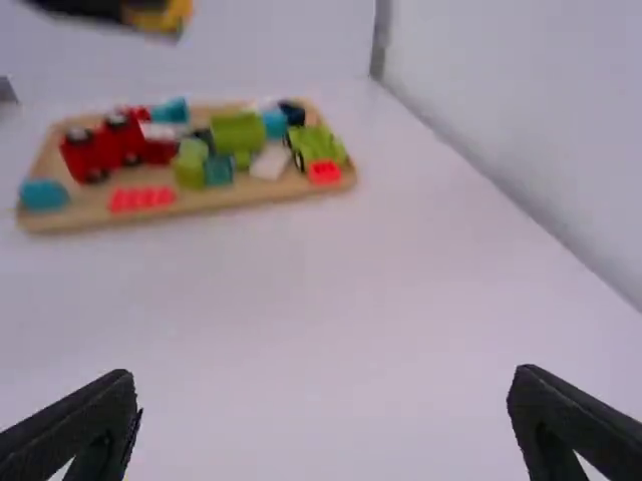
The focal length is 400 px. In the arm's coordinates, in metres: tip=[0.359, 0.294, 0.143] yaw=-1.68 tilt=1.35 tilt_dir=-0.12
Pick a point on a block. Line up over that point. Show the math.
Block: pixel (41, 194)
Spot straight below the gripper: below the picture
Gap right in the picture: about -0.290 m
Gap up in the picture: about 0.296 m
Picture right, in the arm's axes = (cos(yaw), sin(yaw)) = (cos(-1.68), sin(-1.68)) = (-0.109, -0.994)
Picture up, in the arm's axes = (-sin(yaw), cos(yaw)) = (0.994, -0.109)
Move = gap right * picture right + gap up * picture up = -0.290 * (-0.109, -0.994) + 0.296 * (0.994, -0.109) = (0.326, 0.256) m
Target = tip + move = (0.359, 0.294) + (0.326, 0.256) = (0.685, 0.550) m
Distance to move = sqrt(0.326^2 + 0.256^2) = 0.415 m
Lined up before moving (within 0.02 m)? 0.415 >= 0.02, so no
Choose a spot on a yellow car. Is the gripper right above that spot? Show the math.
Yellow car: pixel (168, 20)
Spot straight below the gripper: below the picture
Gap right in the picture: about -0.089 m
Gap up in the picture: about 0.193 m
Picture right, in the arm's axes = (cos(yaw), sin(yaw)) = (cos(-1.68), sin(-1.68)) = (-0.109, -0.994)
Picture up, in the arm's axes = (-sin(yaw), cos(yaw)) = (0.994, -0.109)
Move = gap right * picture right + gap up * picture up = -0.089 * (-0.109, -0.994) + 0.193 * (0.994, -0.109) = (0.202, 0.067) m
Target = tip + move = (0.359, 0.294) + (0.202, 0.067) = (0.561, 0.361) m
Distance to move = sqrt(0.202^2 + 0.067^2) = 0.213 m
Lined up (within 0.02 m)? 0.213 >= 0.02, so no
